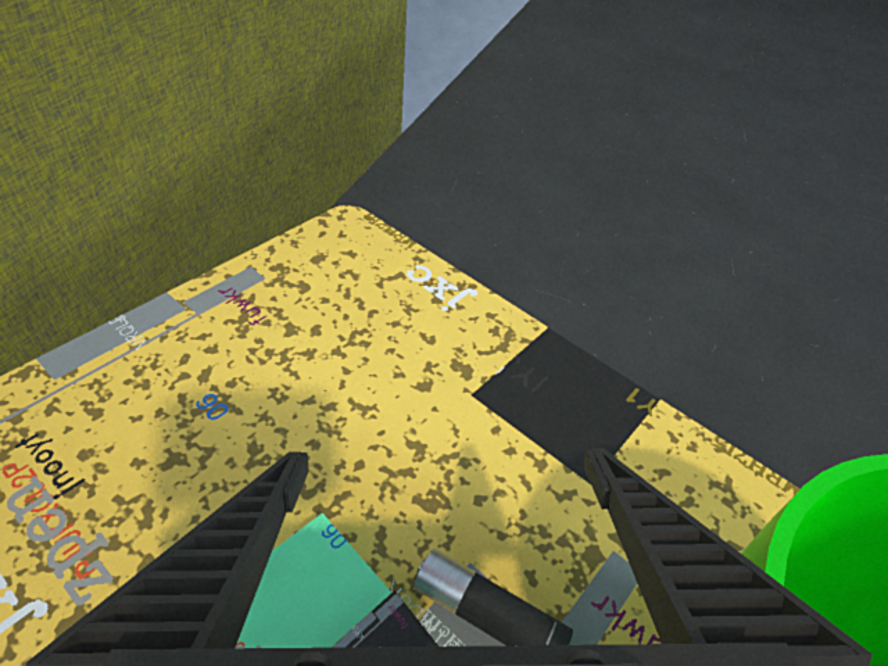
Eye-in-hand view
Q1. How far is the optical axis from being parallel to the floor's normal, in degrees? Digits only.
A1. 44

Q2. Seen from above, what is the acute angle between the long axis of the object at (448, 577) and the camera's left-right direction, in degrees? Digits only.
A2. 29

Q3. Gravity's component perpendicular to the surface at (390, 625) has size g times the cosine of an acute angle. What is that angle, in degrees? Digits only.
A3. 10

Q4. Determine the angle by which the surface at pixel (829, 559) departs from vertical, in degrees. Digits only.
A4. 5

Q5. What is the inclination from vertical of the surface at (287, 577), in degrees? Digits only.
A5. 90

